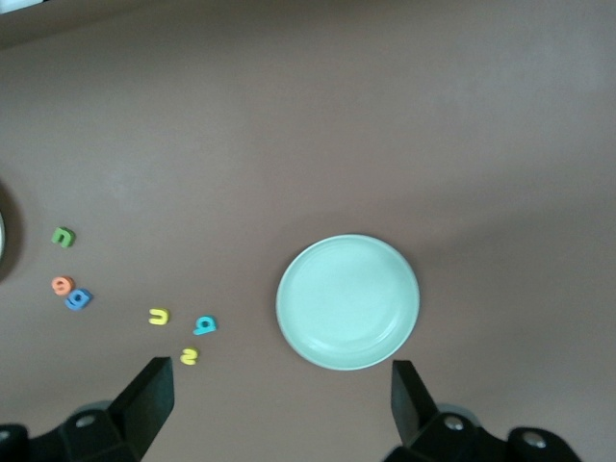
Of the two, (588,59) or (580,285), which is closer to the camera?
(588,59)

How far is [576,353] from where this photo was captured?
0.556 metres

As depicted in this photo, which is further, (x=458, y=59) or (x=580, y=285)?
(x=580, y=285)

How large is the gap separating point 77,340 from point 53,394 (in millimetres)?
99

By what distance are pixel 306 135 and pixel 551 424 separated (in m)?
0.580

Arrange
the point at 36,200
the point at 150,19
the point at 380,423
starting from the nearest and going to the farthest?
the point at 150,19
the point at 36,200
the point at 380,423

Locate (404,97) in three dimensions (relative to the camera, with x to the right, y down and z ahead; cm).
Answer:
(12.7, -18.1, 49.8)

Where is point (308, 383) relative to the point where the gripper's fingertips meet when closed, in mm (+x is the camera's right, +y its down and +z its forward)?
(8, 169, 400)

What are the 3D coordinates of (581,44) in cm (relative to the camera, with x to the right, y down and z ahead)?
(35.9, -24.9, 48.9)

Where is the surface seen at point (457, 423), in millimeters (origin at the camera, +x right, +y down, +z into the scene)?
(41, 53, 103)

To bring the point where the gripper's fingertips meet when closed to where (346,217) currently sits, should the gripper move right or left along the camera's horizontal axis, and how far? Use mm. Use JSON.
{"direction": "right", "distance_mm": 61}

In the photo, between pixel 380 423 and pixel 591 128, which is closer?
pixel 591 128

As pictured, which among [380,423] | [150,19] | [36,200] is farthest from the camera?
[380,423]

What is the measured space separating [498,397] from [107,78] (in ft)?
2.391

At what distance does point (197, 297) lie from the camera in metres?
0.541

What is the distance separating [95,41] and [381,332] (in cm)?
55.7

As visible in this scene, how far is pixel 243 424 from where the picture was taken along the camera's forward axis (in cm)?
57.4

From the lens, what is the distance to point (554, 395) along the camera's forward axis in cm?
56.7

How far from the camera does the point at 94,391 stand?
0.564m

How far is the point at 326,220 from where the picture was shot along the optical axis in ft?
1.718

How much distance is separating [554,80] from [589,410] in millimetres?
497

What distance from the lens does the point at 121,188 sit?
515 mm

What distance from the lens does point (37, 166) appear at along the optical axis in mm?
510

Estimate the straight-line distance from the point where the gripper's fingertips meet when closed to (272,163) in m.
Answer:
0.382

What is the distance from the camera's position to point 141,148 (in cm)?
50.7

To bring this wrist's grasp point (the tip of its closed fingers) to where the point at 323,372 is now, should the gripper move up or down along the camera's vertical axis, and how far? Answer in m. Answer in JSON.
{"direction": "down", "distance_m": 0.150}

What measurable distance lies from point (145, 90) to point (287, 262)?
30.1cm
